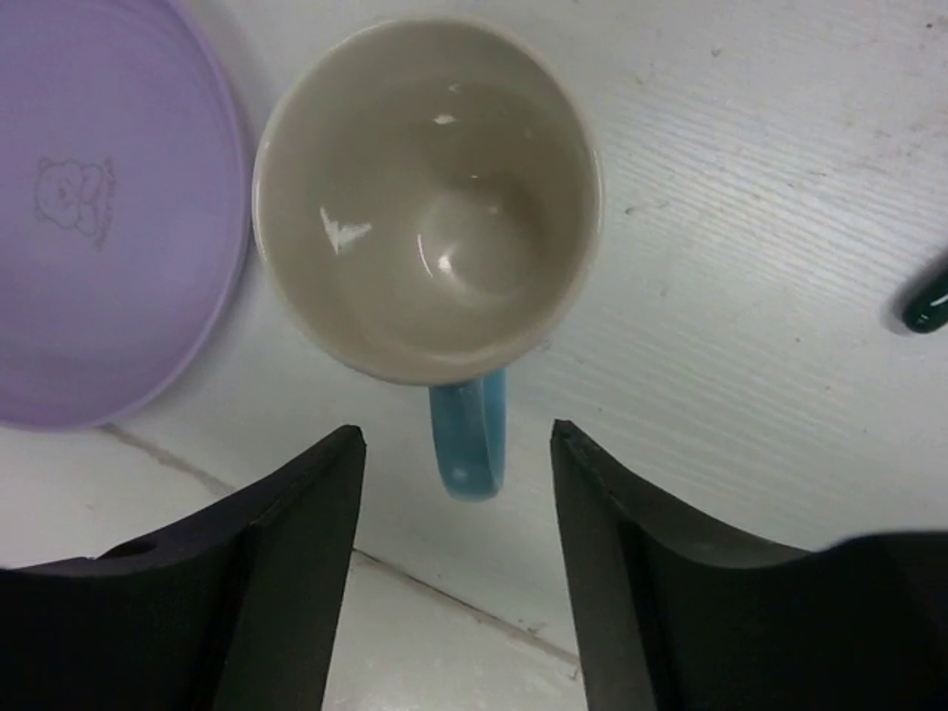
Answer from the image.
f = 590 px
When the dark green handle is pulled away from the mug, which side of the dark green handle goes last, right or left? left
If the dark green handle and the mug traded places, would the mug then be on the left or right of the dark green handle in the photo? right
